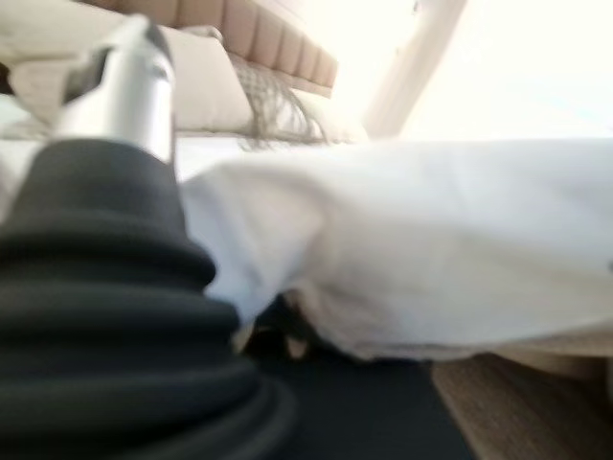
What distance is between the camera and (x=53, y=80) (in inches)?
23.08

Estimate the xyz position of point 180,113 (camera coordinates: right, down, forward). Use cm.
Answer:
(-27.0, -24.9, 77.0)

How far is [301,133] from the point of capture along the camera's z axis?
116.8 cm

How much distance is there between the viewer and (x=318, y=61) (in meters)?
1.74

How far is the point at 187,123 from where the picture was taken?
0.79 metres

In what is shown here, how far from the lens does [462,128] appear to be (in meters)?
2.75

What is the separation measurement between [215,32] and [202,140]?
0.53m

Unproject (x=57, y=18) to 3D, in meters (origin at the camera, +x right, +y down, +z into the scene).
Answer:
(-0.468, -0.393, 0.626)

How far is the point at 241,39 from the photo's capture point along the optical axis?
48.50 inches

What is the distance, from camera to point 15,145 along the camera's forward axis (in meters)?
0.49

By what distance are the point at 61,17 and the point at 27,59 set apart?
0.12 m

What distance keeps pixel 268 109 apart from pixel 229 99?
16.4 centimetres

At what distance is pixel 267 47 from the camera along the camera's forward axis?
136.2 centimetres

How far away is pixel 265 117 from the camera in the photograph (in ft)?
3.36

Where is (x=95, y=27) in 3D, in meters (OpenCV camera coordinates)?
(-0.421, -0.404, 0.674)
